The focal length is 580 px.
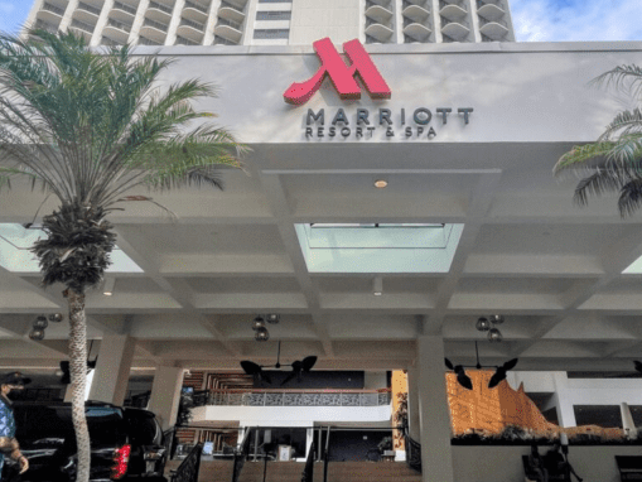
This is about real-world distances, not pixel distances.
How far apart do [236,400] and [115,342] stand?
10.5 meters

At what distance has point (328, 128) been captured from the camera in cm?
650

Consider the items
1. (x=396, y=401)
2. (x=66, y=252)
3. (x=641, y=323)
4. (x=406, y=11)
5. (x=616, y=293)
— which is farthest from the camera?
(x=406, y=11)

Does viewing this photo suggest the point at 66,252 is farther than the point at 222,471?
No

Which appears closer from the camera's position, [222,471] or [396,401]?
[222,471]

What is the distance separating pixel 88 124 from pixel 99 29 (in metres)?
46.0

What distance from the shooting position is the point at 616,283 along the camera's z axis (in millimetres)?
10660

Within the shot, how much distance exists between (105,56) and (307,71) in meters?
2.24

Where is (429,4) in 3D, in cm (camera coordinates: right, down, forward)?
(918, -2009, 4667)

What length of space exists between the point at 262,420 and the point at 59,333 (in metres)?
10.7

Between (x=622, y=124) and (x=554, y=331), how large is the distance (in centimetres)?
912

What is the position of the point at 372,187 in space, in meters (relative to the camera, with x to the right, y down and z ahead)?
(0.73, -0.77, 8.00)

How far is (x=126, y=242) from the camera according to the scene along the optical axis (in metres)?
9.33

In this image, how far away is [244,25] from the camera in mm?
46720

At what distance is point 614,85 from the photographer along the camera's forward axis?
21.1 ft

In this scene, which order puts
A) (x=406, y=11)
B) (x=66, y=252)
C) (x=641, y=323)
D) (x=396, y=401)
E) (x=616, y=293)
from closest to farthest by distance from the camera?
1. (x=66, y=252)
2. (x=616, y=293)
3. (x=641, y=323)
4. (x=396, y=401)
5. (x=406, y=11)

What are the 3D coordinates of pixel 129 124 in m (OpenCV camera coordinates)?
(-1.98, -1.24, 6.07)

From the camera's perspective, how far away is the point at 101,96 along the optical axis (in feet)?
18.8

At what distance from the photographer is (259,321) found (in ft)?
43.6

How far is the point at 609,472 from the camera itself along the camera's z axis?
14677mm

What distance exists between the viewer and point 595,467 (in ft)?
48.0

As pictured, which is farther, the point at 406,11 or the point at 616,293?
the point at 406,11

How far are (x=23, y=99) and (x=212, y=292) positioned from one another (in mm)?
6646
